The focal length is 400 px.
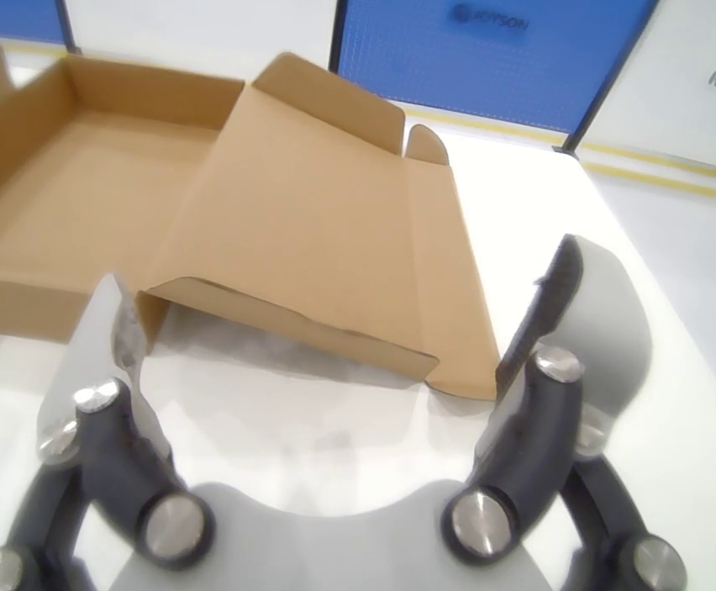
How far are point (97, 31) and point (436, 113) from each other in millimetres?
1993

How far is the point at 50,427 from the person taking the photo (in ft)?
0.26

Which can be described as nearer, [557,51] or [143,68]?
[143,68]

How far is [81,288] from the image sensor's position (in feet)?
0.76

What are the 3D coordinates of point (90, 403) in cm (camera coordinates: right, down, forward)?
(-5.3, 2.1, 7.8)

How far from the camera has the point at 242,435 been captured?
0.868 feet

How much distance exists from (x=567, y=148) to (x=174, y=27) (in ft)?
7.95

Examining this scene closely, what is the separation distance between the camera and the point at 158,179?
1.308 feet

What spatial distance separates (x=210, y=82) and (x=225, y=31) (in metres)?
2.04

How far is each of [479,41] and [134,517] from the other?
2.48 meters

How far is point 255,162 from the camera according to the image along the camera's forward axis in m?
0.35

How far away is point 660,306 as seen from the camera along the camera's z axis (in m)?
0.42

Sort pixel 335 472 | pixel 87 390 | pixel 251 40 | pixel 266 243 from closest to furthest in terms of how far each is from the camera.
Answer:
1. pixel 87 390
2. pixel 335 472
3. pixel 266 243
4. pixel 251 40

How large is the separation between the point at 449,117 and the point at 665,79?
4.044 ft

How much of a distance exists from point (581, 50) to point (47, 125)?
2.52 m

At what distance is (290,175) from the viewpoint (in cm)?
36.4

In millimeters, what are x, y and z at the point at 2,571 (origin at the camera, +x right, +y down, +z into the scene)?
(-60, 47, 65)

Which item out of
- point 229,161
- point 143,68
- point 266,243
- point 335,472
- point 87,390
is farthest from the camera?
point 143,68

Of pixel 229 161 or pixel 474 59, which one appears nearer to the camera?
pixel 229 161

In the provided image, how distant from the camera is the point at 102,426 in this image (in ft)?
0.24

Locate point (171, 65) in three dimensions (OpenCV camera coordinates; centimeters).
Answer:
(-109.0, -132.1, 214.7)

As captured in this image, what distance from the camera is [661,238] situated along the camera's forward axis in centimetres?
207.7
